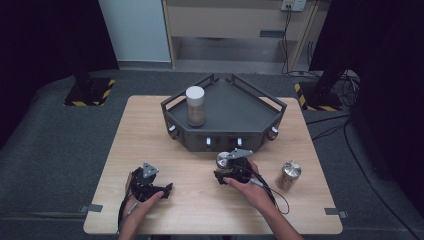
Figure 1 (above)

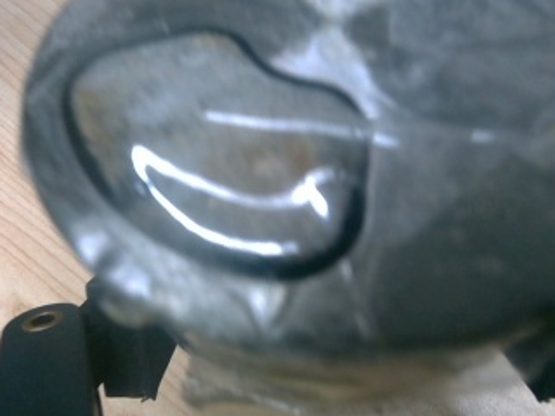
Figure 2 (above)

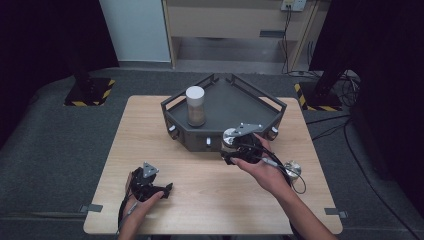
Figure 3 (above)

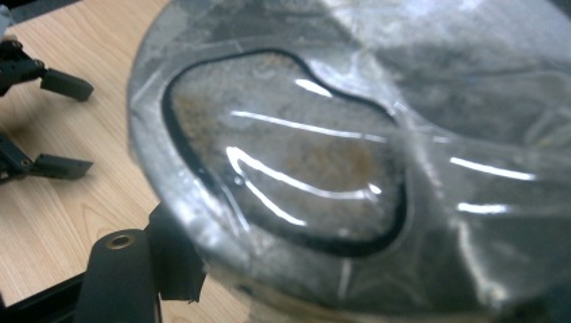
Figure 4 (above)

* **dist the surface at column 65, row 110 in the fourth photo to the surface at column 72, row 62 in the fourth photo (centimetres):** 7.2
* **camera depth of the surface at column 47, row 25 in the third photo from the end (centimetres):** 21.0
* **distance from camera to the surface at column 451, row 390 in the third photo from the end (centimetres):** 8.2
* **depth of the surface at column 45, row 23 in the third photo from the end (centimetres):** 21.1
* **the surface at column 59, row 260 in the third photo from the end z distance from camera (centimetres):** 14.0
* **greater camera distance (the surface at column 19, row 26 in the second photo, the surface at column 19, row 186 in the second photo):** surface at column 19, row 26 in the second photo
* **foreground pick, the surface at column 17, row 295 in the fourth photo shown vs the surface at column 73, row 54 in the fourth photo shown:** surface at column 17, row 295 in the fourth photo shown
